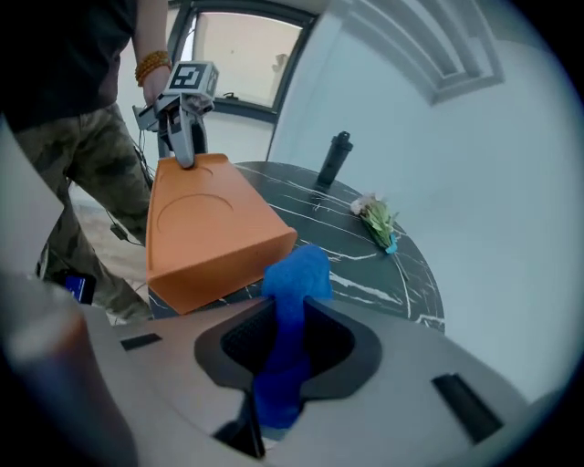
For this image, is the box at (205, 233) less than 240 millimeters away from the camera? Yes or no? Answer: Yes
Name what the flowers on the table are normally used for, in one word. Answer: Decoration
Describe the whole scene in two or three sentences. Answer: A person in camouflage trousers stands beside a dark table with white veins, using a hand-held gripper to hold an orange box. A dark bottle-like cylinder and a small bunch of flowers are also on the table. In the foreground, a black-jawed gripper holds a piece of blue fabric.
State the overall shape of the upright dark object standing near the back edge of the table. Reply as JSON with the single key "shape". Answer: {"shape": "cylindrical"}
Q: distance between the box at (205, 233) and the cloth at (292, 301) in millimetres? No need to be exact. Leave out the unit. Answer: 96
